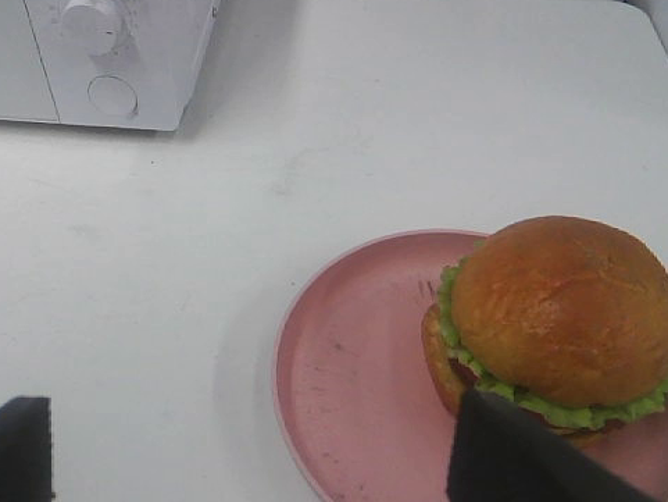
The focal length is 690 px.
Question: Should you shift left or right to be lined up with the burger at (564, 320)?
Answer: right

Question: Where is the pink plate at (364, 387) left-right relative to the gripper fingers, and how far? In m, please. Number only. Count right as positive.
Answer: 0.071

